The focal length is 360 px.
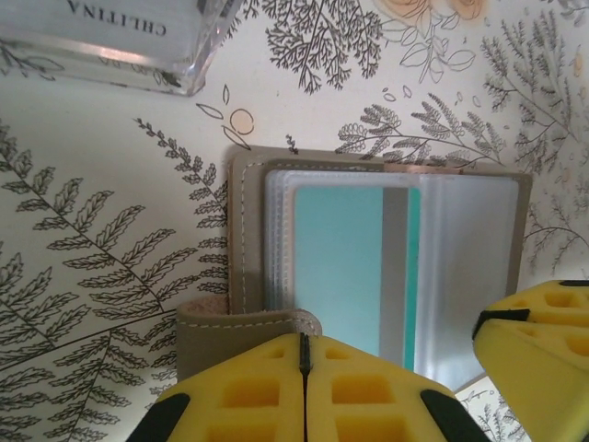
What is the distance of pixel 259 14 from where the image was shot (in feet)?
0.337

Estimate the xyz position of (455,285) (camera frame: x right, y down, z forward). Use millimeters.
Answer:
(69, 28, 156)

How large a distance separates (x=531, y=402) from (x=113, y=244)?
0.421ft

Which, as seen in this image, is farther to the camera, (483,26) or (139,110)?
(483,26)

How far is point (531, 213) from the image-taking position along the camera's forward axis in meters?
0.202

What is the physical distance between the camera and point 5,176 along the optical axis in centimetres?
7.5

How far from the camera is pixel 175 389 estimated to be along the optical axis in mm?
65

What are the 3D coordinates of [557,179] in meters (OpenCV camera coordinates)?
(0.159, -0.026, 0.217)

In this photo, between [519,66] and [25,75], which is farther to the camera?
[519,66]

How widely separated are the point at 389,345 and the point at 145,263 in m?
0.092

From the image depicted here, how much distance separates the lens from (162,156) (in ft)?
0.301

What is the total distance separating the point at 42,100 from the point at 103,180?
0.067ft

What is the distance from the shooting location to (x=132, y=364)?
9.2 cm

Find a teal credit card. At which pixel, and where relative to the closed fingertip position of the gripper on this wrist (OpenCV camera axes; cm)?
(336, 267), offset (1.1, -2.0, 2.2)

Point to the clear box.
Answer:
(120,37)

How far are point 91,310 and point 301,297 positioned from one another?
0.056 metres

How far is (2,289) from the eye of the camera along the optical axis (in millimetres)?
76

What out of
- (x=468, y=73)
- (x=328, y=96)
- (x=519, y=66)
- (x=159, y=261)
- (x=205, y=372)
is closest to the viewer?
(x=205, y=372)

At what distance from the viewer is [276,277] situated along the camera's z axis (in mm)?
105
